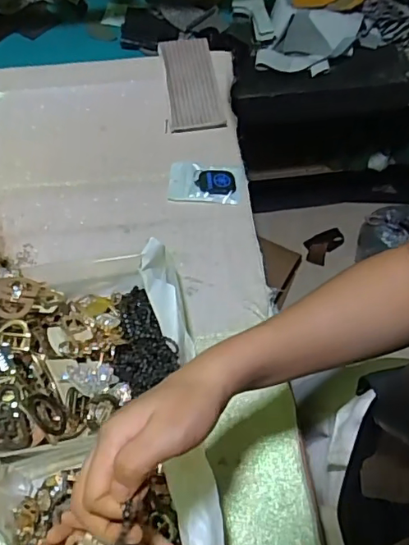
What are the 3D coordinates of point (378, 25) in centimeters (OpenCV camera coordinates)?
(33.1, -47.2, 98.9)

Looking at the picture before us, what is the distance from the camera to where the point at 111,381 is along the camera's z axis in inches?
21.46

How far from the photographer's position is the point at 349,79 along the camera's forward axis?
956 mm

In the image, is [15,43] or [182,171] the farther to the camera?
[15,43]

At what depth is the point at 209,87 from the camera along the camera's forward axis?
765 millimetres

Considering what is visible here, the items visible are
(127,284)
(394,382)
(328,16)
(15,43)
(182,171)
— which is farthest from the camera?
(15,43)

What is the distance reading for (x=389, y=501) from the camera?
36.2 centimetres

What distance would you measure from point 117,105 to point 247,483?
0.539 meters

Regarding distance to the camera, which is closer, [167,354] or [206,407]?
[206,407]

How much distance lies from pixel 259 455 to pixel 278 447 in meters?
0.021

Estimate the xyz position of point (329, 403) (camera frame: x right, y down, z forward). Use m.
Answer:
(0.134, 0.140, 0.575)

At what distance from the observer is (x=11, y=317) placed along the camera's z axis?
51.0cm

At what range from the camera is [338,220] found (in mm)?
1512

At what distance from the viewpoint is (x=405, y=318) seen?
0.396 m

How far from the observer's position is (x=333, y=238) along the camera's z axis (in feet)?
4.886

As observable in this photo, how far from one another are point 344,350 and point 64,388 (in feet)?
0.869

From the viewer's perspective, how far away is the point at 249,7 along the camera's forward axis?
1.032m

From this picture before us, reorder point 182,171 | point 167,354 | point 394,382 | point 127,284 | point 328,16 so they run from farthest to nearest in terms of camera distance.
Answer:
point 328,16 > point 182,171 > point 127,284 > point 167,354 > point 394,382

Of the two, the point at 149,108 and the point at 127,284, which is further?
the point at 149,108

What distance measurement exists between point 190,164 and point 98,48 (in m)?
0.499

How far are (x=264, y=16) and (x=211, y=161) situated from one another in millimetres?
485

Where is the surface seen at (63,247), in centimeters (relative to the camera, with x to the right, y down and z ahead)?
(-18.0, -3.2, 66.4)

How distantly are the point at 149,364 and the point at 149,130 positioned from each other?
37.1cm
